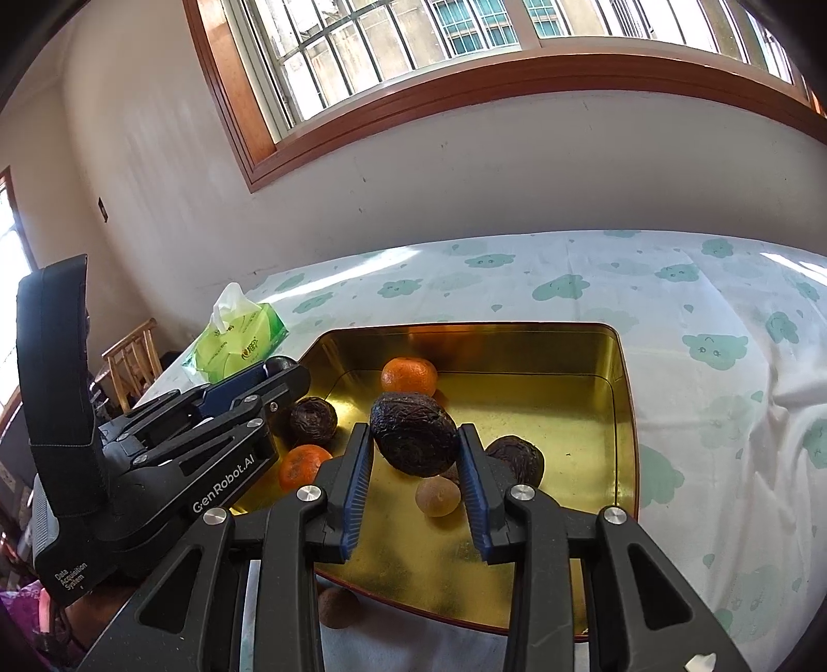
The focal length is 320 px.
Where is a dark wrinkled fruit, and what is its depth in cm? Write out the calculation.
Position in the image: (414, 434)
Edge pixels: (373, 434), (457, 434)
Apparent size = 457 - 373 = 84 px
Actual size ≈ 3.0 cm
Depth = focal length * actual size / apparent size = 320 * 3.0 / 84 = 11.4 cm
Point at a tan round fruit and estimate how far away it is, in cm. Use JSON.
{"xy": [438, 495], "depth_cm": 15.9}
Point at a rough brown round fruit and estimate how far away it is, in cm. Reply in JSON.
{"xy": [314, 421], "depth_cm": 23.0}
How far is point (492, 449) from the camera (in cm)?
16.2
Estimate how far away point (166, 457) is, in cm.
9.4
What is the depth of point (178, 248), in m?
1.09
